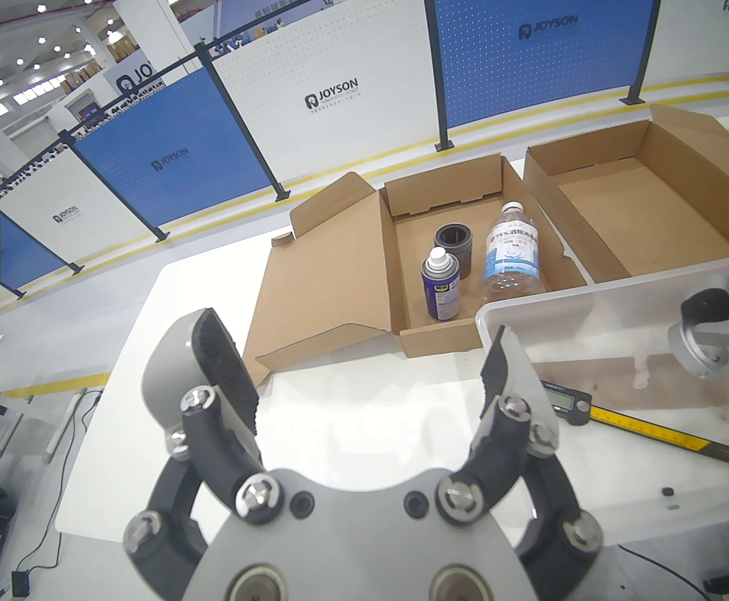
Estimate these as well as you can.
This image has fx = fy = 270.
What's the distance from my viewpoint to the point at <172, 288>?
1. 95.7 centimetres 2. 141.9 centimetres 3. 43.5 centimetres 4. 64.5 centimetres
4.
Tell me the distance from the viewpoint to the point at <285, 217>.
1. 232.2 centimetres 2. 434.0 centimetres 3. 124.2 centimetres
1.
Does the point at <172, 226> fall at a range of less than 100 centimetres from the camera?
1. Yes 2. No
2.
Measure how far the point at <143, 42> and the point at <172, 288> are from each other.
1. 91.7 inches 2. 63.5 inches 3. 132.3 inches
3.
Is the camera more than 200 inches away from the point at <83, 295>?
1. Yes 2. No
2.
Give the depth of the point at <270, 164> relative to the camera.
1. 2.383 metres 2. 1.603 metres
1.
